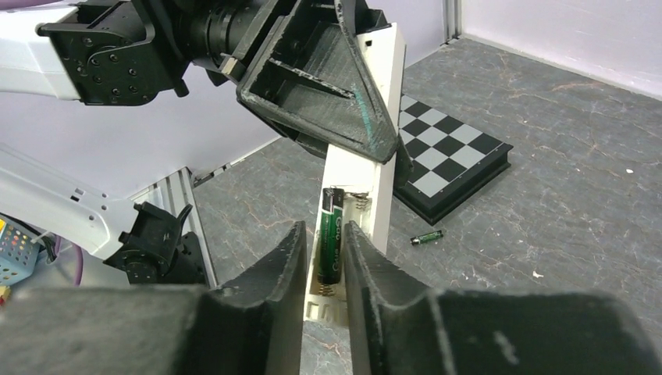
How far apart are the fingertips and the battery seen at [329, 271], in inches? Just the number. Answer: 0.8
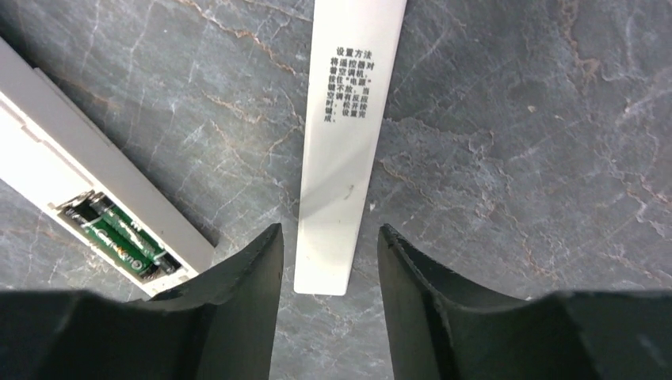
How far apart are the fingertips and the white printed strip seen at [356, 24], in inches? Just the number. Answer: 3.2
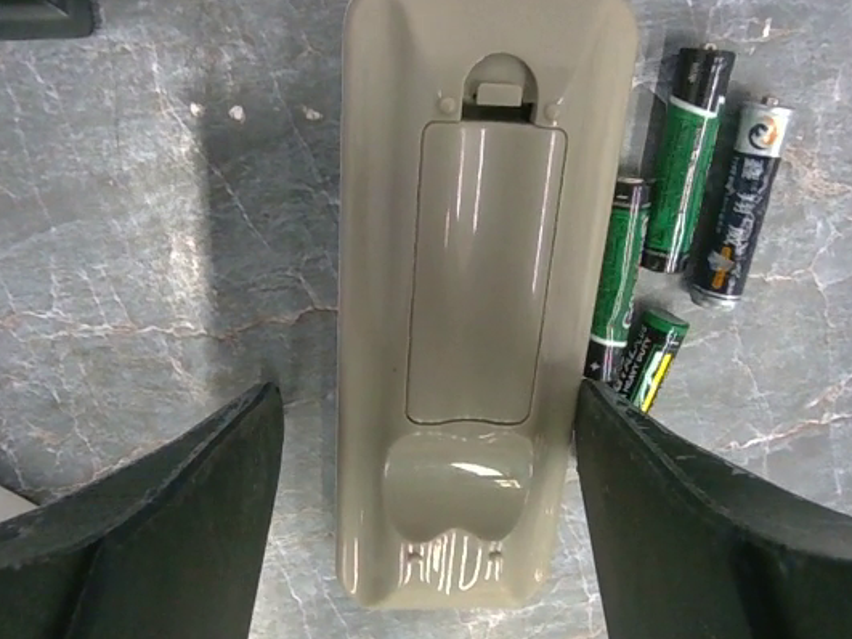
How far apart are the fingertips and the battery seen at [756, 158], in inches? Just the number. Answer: 3.2
